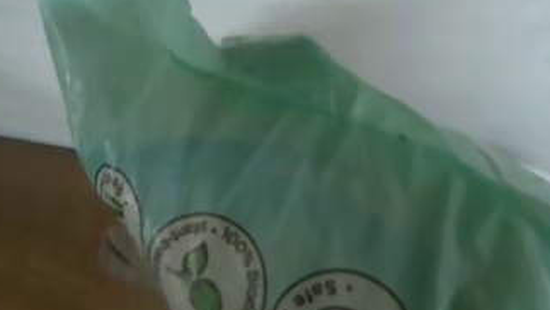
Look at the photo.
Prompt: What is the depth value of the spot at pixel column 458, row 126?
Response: roughly 9.3 inches

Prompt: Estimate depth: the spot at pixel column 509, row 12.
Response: roughly 7.0 inches

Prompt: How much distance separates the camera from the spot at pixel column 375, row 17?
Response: roughly 8.1 inches

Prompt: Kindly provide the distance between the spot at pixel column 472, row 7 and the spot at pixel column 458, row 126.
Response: roughly 2.6 inches

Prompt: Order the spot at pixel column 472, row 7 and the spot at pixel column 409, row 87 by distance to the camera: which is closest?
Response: the spot at pixel column 472, row 7

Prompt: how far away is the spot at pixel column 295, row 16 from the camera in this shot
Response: roughly 8.7 inches

